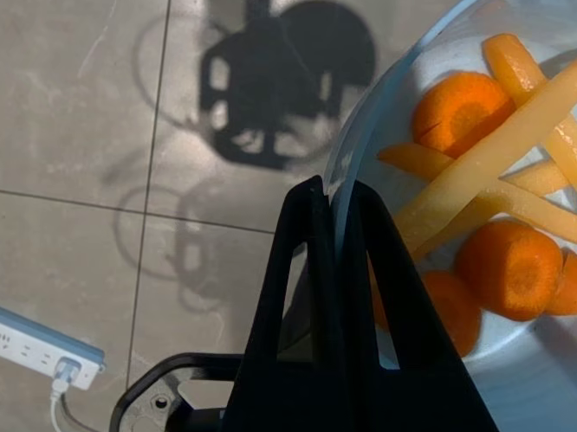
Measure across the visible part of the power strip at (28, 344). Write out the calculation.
Real span ≈ 6.2 cm
Edge pixels: (20, 364), (37, 323)
Apparent span = sqrt((37 - 20)^2 + (364 - 323)^2) = 44 px
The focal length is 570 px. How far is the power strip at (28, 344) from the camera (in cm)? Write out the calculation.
Distance from the camera = focal length * real span / apparent span = 570 * 6.2 / 44 = 80.3 cm
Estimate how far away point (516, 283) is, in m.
0.156
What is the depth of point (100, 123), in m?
0.714
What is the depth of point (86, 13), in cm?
66.5
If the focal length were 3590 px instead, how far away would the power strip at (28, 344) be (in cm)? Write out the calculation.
Distance from the camera = focal length * real span / apparent span = 3590 * 6.2 / 44 = 505.9 cm
